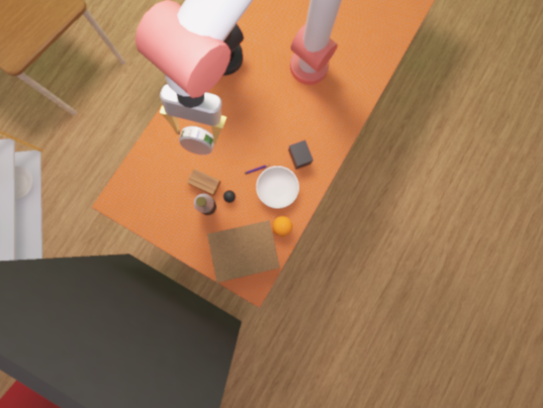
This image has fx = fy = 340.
The nearer to the camera, of the can at pixel column 197, row 141 and the box at pixel column 243, row 251, is the can.
The camera sees the point at column 166, row 138 at a depth of 118 cm.
A straight line from the box at pixel column 243, row 251 to the bowl at pixel column 277, row 186 would be 25 cm long.
Between the bottle at pixel column 205, row 204 and the point at column 305, row 251, the one that comes first in depth is the bottle at pixel column 205, row 204.
In this photo, of the point at column 393, row 52 and the point at column 527, row 179, the one closer to the camera is the point at column 393, row 52.
The range from the camera to the bowl at pixel column 277, row 186 is 117 cm.
Measured point to point, the bottle at pixel column 205, row 204 and the can at pixel column 197, row 141 are 25 cm apart.
The z-distance from the camera to the point at column 251, row 179 is 117 cm.
